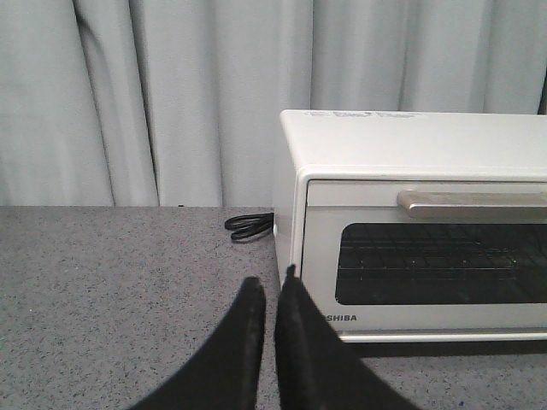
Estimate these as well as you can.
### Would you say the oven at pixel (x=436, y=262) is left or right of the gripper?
Right

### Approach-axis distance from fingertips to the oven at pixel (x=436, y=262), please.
23.3cm

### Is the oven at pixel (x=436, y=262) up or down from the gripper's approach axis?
Down

